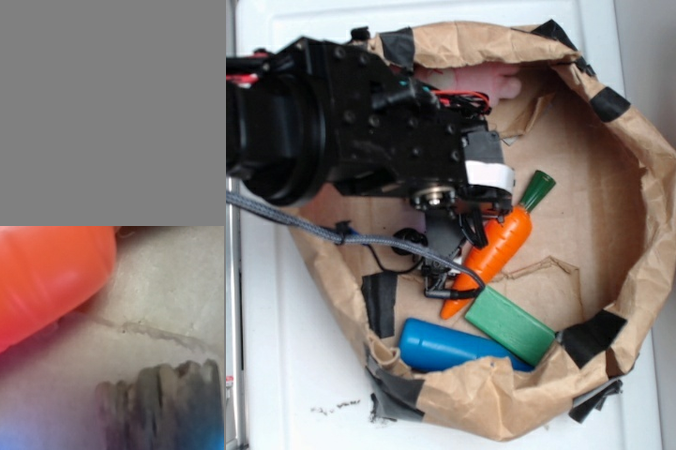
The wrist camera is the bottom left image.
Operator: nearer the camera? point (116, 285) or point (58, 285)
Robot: point (58, 285)
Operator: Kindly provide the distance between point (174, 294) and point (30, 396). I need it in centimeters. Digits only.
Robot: 4.2
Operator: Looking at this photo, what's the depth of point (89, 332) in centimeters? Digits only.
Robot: 6.8
